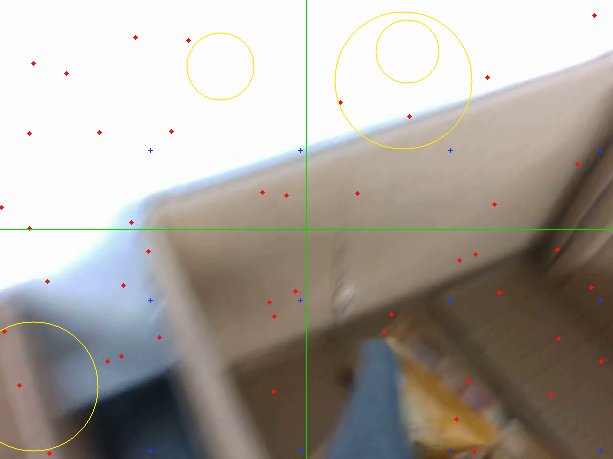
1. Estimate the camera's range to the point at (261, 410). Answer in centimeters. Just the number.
35.5
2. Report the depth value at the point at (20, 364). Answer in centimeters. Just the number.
22.3
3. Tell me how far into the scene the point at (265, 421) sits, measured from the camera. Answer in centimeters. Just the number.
35.2
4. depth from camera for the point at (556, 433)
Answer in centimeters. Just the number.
35.0
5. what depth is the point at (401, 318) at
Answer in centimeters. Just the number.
39.5
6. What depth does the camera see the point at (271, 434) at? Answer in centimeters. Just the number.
34.7
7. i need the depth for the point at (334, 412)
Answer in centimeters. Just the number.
36.1
